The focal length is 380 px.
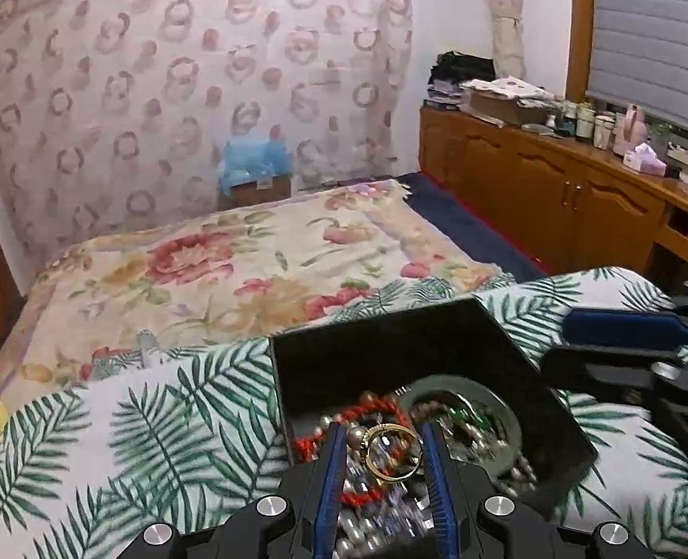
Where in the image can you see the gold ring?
(391, 451)

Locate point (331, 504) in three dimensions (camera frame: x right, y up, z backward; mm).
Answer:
(-4, -54, -81)

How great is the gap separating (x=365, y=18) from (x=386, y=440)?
2139mm

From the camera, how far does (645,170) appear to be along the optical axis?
1013mm

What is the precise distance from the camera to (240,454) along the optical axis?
0.662 feet

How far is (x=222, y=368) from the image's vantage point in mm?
261

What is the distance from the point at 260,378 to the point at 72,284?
3.268 feet

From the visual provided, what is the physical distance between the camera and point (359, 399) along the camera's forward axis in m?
0.230

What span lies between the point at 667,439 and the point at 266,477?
270 millimetres

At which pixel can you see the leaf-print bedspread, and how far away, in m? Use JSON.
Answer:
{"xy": [125, 444], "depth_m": 0.206}

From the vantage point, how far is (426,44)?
1.880 metres

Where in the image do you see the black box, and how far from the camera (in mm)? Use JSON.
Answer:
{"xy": [515, 363], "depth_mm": 187}

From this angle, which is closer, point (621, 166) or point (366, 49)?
point (621, 166)

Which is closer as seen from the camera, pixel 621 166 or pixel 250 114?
pixel 621 166

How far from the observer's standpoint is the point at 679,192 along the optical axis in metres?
0.890

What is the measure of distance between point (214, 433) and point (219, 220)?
1.103 metres

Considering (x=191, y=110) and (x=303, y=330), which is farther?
(x=191, y=110)

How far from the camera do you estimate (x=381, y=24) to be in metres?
1.735

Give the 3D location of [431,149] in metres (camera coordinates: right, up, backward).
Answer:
(0.492, 0.783, -2.124)

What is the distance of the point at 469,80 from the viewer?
1.797 m
